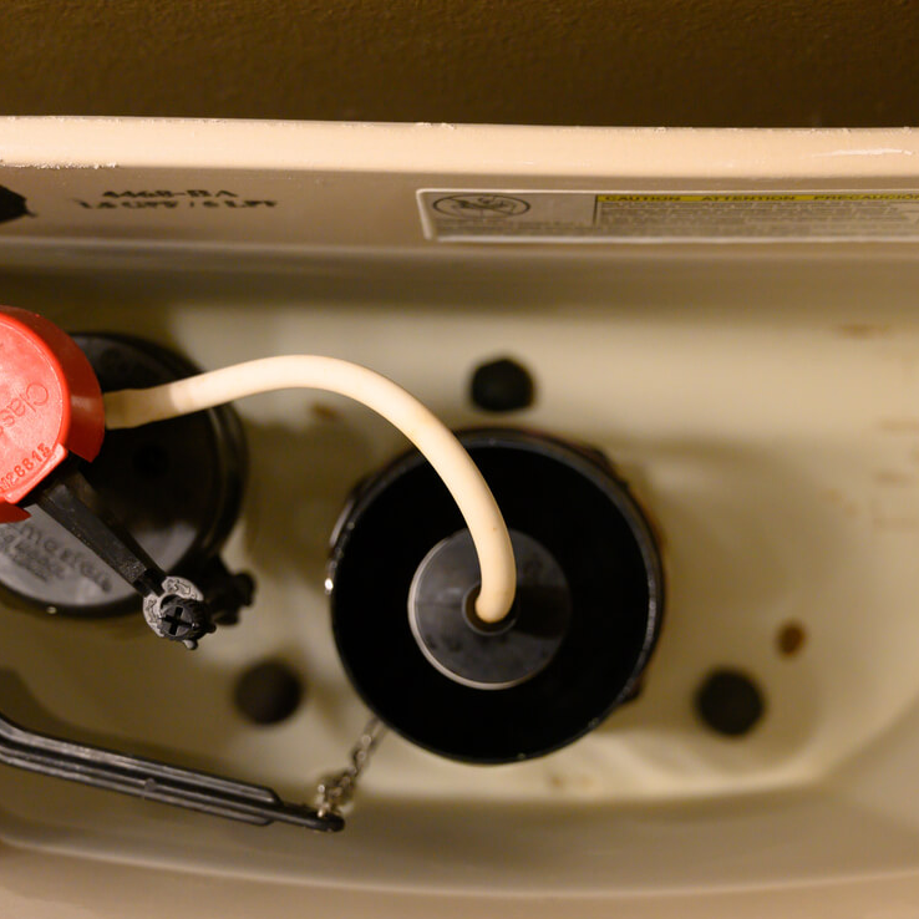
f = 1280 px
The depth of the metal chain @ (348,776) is 46.0 cm.
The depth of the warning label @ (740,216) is 38.3 cm.
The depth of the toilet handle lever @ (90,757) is 38.8 cm.
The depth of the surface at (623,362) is 49.8 cm.
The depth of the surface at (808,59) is 47.0 cm.
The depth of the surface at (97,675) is 48.4 cm.
